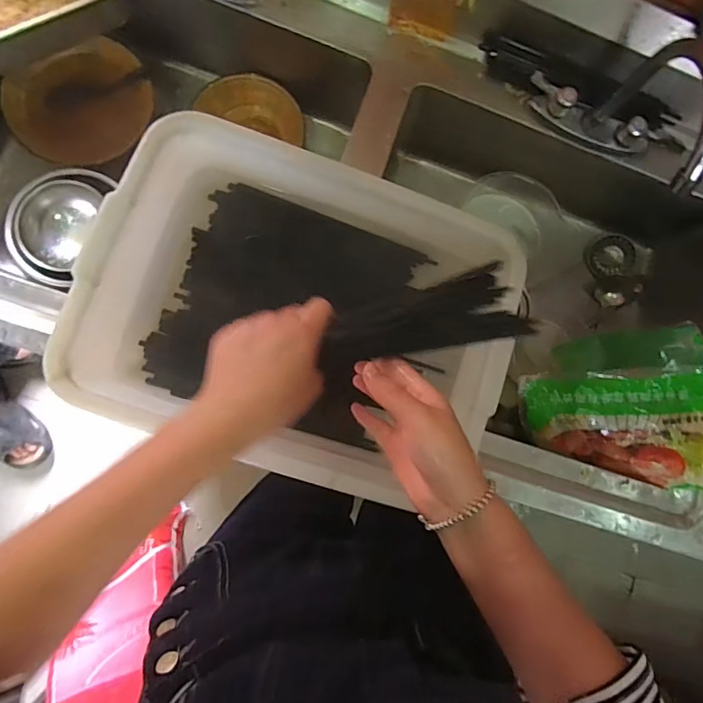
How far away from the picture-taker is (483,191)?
0.766 meters

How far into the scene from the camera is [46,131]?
0.761 meters

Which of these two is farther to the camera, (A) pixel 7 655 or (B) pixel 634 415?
(B) pixel 634 415

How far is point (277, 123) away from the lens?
751mm

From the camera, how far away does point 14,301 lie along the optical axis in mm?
568

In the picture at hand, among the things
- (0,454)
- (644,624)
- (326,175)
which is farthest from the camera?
(644,624)

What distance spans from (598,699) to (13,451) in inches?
50.85

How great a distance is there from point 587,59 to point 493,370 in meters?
0.454

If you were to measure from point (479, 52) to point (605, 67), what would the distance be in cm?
17.3

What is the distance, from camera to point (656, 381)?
568mm

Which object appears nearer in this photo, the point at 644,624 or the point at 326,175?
the point at 326,175

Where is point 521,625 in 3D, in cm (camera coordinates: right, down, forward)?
(11.8, 18.7, 32.5)

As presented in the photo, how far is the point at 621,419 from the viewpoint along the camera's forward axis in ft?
1.909

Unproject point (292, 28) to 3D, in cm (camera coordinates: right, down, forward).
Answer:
(-7.4, -42.6, 62.6)

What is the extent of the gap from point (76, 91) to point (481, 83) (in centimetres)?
60.3

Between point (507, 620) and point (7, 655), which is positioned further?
point (507, 620)

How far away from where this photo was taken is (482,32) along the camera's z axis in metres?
0.597

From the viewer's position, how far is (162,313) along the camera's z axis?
55.5 cm

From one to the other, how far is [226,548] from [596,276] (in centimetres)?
69.3

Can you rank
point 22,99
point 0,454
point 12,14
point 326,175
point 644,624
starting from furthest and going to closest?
1. point 644,624
2. point 0,454
3. point 22,99
4. point 12,14
5. point 326,175

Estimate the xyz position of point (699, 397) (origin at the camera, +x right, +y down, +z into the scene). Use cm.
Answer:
(43.6, 5.7, 55.6)

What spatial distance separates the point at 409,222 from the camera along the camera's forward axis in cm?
53.0

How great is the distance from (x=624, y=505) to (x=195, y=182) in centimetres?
62.5
